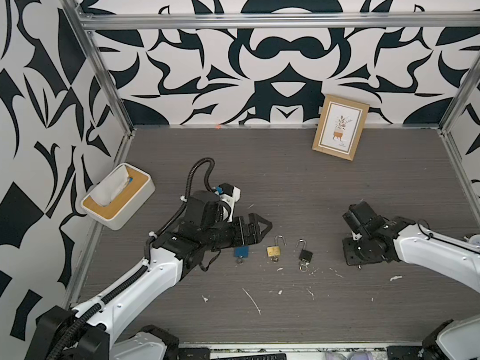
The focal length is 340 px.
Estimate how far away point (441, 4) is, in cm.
95.5
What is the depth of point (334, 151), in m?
1.156
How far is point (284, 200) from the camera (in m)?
1.039
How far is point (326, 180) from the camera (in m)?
1.094
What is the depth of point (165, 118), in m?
1.265
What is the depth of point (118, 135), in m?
1.258
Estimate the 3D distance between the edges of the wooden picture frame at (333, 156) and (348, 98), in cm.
20.0
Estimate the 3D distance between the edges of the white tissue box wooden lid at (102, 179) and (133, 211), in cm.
13.8
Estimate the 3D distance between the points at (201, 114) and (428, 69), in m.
0.805
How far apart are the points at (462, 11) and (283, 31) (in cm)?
51.0
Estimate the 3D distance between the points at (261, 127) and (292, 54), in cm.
30.9
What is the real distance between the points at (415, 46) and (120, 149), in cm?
106.7
